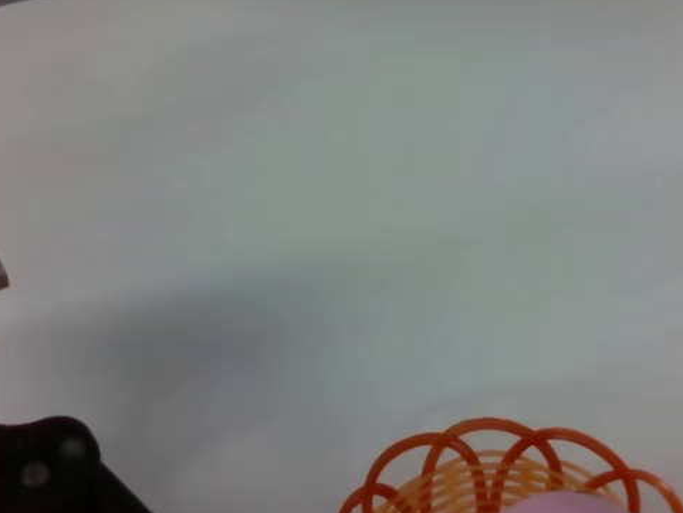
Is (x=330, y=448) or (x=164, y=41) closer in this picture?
(x=330, y=448)

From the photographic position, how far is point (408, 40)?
528 millimetres

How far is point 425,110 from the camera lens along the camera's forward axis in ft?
1.573

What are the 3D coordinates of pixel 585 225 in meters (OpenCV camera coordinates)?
(0.117, -0.015, 0.407)

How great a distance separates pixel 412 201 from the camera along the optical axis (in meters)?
0.431

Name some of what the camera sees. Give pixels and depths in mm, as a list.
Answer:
- basket [412,502]: 293 mm

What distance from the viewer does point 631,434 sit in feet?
1.080

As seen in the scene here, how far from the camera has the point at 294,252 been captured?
0.414m

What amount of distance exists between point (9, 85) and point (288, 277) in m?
0.248

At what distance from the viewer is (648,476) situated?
271 mm

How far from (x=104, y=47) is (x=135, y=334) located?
9.51 inches

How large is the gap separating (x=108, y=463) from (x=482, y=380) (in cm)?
15.3

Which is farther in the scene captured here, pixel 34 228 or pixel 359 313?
pixel 34 228

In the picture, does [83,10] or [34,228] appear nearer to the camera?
[34,228]

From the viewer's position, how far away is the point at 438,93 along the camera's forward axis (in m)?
0.490

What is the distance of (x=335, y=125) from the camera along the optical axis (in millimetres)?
478

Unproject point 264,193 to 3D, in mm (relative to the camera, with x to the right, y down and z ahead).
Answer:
(-40, -32, 445)

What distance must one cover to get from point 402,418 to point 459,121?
191 mm
